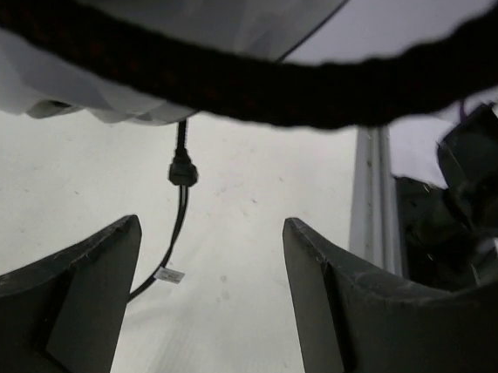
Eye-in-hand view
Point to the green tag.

not in the image

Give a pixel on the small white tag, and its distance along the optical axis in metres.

(170, 274), 0.29 meters

